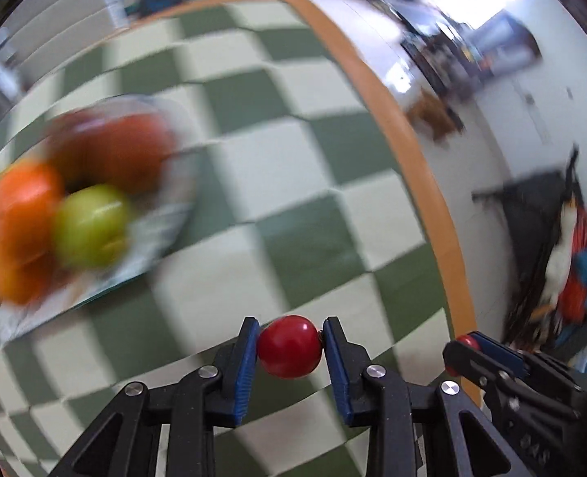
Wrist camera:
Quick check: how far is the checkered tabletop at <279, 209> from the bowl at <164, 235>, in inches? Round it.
Approx. 4 inches.
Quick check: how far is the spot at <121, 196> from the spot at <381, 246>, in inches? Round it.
Approx. 8 inches.
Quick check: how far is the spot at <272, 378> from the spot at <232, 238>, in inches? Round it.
Approx. 5 inches.
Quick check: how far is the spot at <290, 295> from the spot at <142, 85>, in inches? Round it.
Approx. 10 inches.
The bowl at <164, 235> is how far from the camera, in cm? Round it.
Approx. 17 centimeters.
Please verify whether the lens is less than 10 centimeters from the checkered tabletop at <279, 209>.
No.
